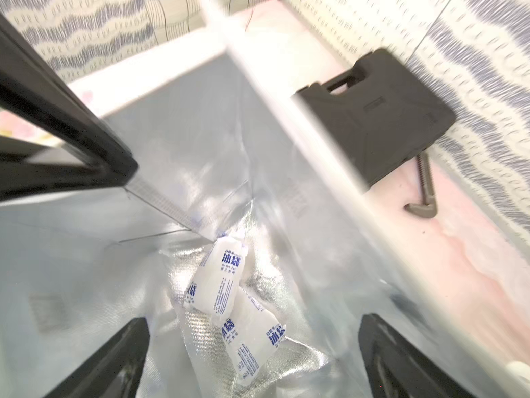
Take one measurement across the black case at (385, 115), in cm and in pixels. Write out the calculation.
True size ≈ 19.3 cm
Edge pixels: (350, 70), (416, 155)
Size in the image = sqrt((416 - 350)^2 + (155 - 70)^2) = 108 px
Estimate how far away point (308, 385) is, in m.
0.296
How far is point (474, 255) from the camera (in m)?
0.361
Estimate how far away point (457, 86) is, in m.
0.367
